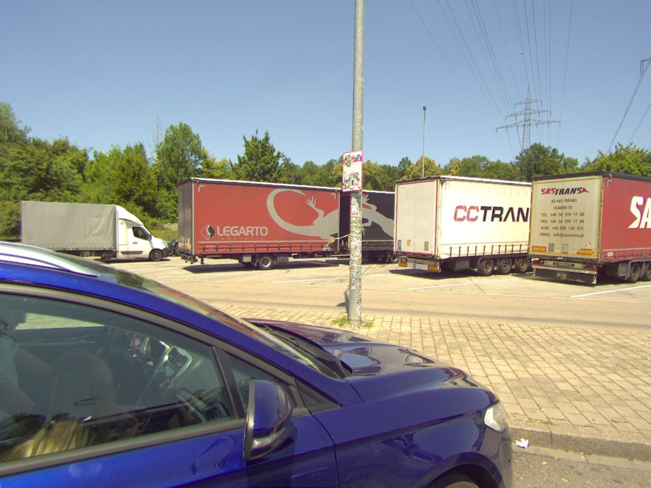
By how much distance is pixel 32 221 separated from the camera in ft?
64.2

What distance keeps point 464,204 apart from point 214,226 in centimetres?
1074

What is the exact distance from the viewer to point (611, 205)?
1542 centimetres

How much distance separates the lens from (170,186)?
40.5 m

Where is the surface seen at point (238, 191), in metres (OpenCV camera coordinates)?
(-4.00, -2.31, 18.15)

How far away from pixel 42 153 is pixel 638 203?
145ft

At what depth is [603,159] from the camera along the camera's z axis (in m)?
38.7

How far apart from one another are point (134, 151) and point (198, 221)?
30220 mm

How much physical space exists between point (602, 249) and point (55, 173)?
4183 cm

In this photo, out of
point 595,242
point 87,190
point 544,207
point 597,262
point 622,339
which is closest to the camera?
point 622,339

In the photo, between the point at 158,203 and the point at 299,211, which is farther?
the point at 158,203

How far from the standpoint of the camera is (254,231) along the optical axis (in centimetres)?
1866

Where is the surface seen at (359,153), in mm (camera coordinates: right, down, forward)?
(524, -1391, 6439)

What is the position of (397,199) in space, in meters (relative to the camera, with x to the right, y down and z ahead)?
(3.14, -1.88, 17.81)

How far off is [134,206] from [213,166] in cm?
1312

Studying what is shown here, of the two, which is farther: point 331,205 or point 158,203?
point 158,203

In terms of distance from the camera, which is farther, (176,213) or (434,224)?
(176,213)

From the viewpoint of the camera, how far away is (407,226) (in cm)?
1740

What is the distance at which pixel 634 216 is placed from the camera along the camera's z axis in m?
16.4

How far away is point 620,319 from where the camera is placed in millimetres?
8185

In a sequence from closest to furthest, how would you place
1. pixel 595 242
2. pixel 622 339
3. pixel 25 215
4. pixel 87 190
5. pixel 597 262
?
pixel 622 339 < pixel 595 242 < pixel 597 262 < pixel 25 215 < pixel 87 190

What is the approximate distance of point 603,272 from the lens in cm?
1883

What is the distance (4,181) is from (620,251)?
45.0 m
